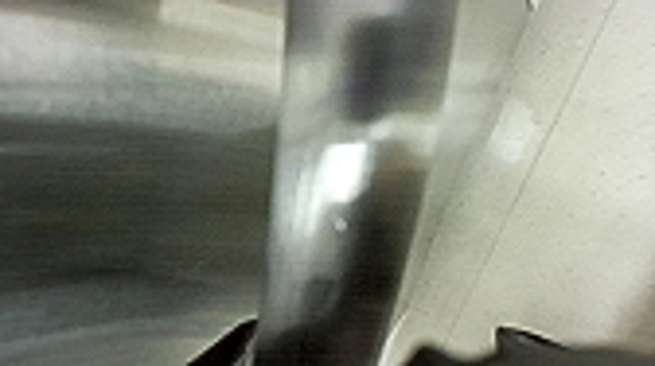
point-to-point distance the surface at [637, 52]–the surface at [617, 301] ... 46 cm.
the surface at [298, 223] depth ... 8 cm.
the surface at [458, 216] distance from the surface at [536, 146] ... 21 cm.
